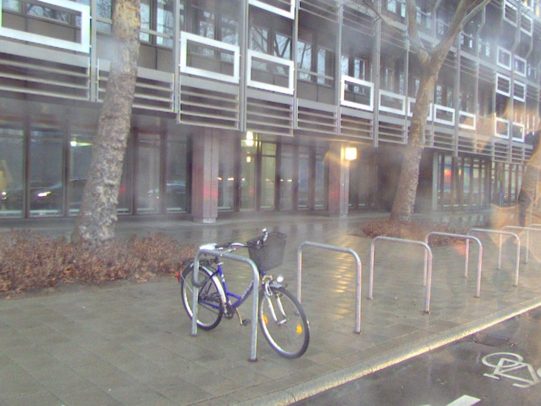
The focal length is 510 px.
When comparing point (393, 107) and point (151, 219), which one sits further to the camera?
point (393, 107)

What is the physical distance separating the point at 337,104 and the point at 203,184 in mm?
6126

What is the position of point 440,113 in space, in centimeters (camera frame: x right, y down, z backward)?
(890, -452, -2744)

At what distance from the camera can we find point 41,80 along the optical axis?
1135cm

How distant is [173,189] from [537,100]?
93.2ft

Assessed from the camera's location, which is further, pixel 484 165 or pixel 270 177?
pixel 484 165

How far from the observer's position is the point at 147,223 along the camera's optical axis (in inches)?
615

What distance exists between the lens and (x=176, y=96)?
1416 centimetres

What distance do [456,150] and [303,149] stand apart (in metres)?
7.72

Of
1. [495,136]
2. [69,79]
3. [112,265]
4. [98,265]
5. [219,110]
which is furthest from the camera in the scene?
[495,136]

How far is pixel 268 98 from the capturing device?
16783 millimetres

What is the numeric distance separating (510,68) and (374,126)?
14.9 metres

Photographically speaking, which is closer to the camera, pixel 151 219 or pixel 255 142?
pixel 151 219

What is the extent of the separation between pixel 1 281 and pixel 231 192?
1554cm

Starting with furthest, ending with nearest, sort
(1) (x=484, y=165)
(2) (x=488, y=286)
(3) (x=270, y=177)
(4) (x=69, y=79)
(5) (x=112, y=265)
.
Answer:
(1) (x=484, y=165) → (3) (x=270, y=177) → (4) (x=69, y=79) → (2) (x=488, y=286) → (5) (x=112, y=265)

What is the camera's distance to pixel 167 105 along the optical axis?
46.3ft

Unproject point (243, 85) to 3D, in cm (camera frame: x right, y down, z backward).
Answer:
(-86, -348, -1575)

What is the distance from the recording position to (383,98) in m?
23.6

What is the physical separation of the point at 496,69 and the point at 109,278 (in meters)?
28.7

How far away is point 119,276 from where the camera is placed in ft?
24.1

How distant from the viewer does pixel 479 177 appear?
3329cm

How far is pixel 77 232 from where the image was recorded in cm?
830

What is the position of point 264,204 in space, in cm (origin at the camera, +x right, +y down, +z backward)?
(-28, 7, -2311)
